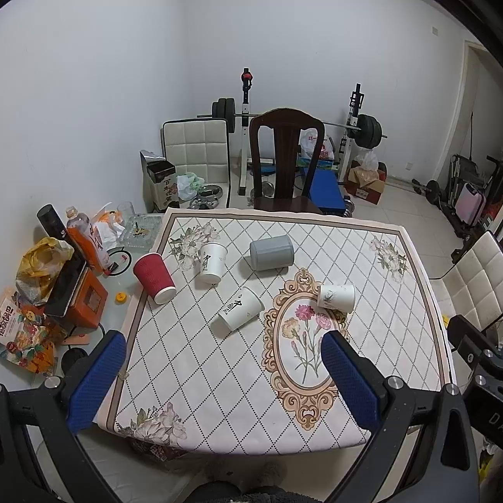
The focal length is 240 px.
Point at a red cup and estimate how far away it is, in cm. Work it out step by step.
Location: (150, 269)
Edges: (143, 256), (165, 302)
Size in the image = √((165 − 143)² + (302 − 256)²) = 51 px
Physical size ≈ 12.9 cm
Depth = focal length × physical size / size in the image = 240 × 12.9 / 51 = 60.7 cm
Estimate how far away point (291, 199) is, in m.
1.352
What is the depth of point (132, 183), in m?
1.031
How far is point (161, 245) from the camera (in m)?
0.710
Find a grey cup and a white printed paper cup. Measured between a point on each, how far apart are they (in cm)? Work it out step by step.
Grey cup: at (270, 252), depth ≈ 58.0 cm
White printed paper cup: at (212, 254), depth ≈ 59.8 cm
Offset across the image ≈ 14.4 cm
Depth offset = 59.8 − 58.0 = 1.8 cm
Distance = √(offset across the image² + depth offset²) = √(14.4² + 1.8²) = 14.5 cm
